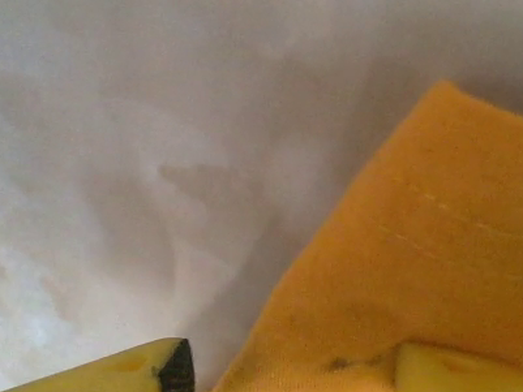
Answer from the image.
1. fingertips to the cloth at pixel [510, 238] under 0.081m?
yes
